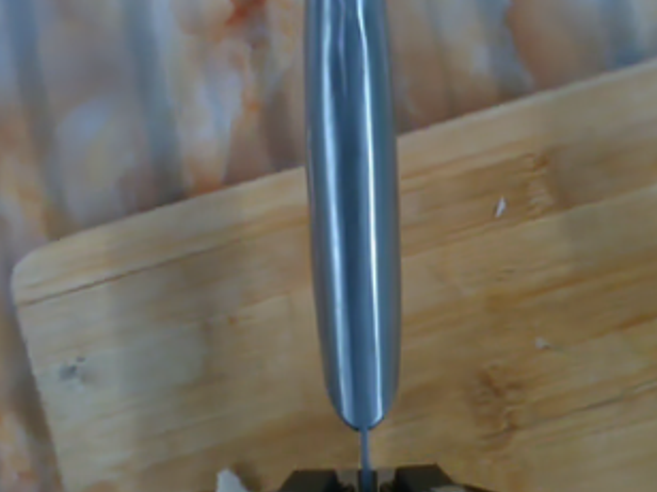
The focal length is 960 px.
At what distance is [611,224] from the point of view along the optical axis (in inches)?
11.70

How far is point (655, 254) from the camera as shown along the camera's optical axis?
29.5cm

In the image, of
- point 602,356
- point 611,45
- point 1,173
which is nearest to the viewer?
point 602,356

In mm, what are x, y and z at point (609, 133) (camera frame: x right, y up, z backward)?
(88, 36, -299)

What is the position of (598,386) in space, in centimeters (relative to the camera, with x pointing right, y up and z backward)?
(8.3, -4.3, -29.4)

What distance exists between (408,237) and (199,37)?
10.3cm

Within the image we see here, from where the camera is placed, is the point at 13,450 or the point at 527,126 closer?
the point at 527,126

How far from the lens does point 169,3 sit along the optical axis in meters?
0.335

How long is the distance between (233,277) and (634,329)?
0.416 ft

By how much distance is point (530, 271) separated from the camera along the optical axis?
299 millimetres

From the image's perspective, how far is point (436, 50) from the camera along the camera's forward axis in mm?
324

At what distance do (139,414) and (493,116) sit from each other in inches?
5.79

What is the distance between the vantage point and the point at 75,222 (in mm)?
334

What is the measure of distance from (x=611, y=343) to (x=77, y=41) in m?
0.206

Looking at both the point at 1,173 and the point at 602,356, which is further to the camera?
the point at 1,173

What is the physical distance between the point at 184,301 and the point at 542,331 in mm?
114

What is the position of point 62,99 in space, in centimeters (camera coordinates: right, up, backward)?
(-9.2, 5.1, -33.7)

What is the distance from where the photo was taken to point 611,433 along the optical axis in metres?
0.293

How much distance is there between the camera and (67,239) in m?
0.317

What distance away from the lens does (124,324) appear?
31.2cm

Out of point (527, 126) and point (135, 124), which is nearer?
point (527, 126)

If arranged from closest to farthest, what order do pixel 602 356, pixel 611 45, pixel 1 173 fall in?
pixel 602 356
pixel 611 45
pixel 1 173

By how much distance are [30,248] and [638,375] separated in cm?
20.5
